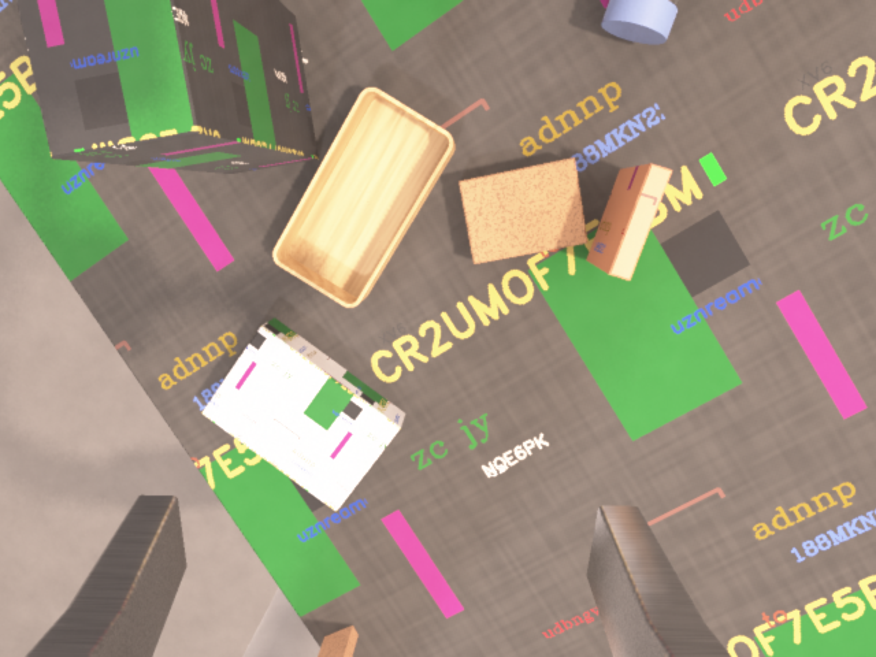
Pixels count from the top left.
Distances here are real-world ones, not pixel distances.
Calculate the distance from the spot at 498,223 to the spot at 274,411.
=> 153 millimetres
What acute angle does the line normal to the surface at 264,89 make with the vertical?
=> 90°
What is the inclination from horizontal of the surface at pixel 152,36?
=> 0°
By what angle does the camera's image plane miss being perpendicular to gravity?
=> 11°
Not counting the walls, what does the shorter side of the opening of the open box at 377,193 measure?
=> 48 millimetres
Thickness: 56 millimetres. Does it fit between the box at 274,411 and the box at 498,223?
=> yes
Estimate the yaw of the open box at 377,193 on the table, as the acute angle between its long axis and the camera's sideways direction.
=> 58°
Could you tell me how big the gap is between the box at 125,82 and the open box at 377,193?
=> 8 millimetres
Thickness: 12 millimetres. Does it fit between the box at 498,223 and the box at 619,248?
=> no
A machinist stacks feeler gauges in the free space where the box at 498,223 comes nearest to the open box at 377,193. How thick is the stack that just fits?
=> 11 millimetres
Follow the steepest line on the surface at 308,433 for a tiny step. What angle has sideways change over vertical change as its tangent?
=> 90°
